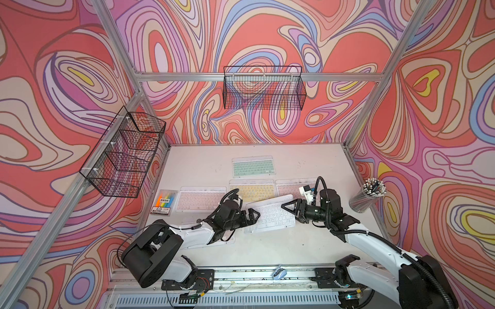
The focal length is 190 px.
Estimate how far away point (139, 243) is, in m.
0.457
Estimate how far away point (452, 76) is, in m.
0.620
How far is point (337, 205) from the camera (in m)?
0.653
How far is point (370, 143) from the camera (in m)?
1.033
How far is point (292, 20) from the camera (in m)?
0.767
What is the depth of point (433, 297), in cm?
41.6
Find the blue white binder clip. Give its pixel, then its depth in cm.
(280, 273), 75.1 cm
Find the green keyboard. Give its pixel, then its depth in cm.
(246, 166), 111.7 cm
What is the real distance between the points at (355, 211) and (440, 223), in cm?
31.0
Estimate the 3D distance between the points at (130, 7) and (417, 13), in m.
1.089
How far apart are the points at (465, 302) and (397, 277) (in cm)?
41.7
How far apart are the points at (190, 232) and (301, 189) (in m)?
0.480
